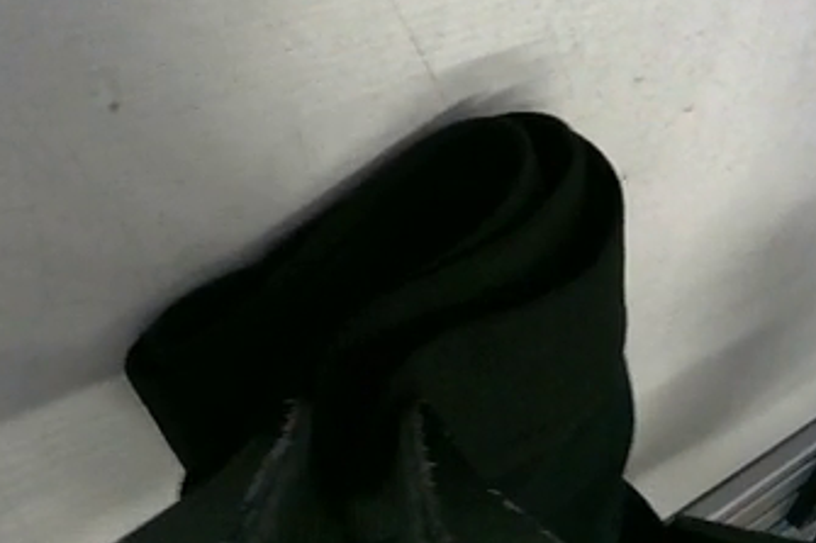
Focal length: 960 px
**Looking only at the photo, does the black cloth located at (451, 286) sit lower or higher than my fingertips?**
higher

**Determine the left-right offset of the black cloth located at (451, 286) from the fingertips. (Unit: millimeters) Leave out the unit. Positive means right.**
14

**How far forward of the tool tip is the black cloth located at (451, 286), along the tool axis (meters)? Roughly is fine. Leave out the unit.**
0.02

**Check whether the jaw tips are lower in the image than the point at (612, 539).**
no

